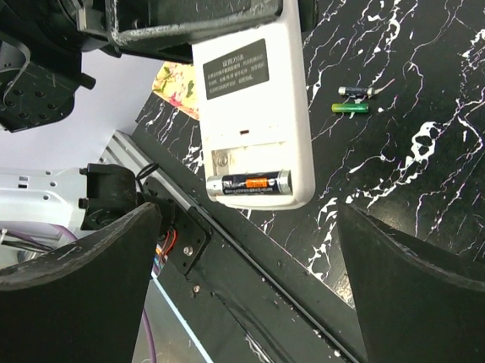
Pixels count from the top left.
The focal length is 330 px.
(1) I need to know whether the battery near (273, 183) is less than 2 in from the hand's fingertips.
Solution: Yes
